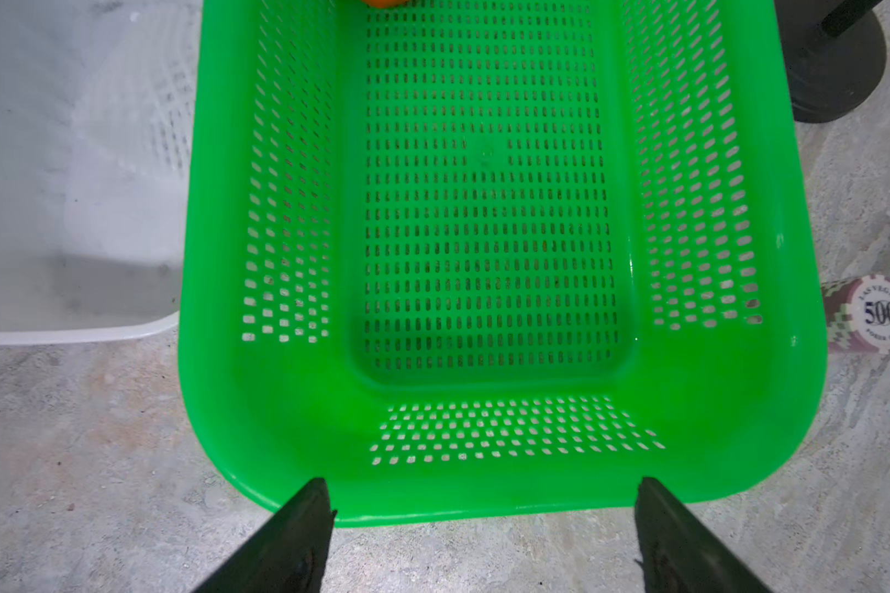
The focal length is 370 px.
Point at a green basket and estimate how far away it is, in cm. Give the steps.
Pixel: (708, 447)
Endpoints: (188, 230), (811, 230)
Span in the image = 811 - 188 = 623 px
Actual span ≈ 26.6 cm
Distance = focal length * actual span / span in the image = 370 * 26.6 / 623 = 15.8 cm
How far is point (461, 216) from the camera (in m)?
0.25
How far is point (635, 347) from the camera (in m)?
0.25
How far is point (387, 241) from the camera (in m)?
0.25
